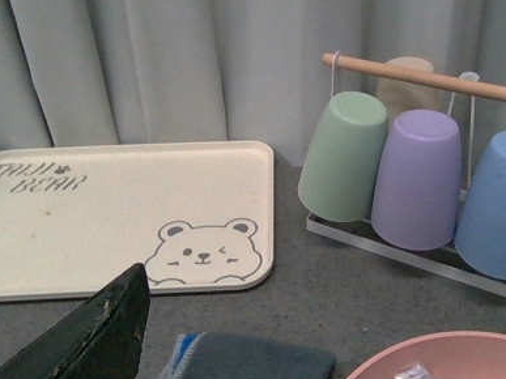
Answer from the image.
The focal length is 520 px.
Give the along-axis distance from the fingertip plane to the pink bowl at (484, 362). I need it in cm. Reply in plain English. Something like 13.9 centimeters.
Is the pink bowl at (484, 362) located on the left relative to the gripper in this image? nope
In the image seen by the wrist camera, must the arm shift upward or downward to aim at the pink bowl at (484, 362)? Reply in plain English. Go down.
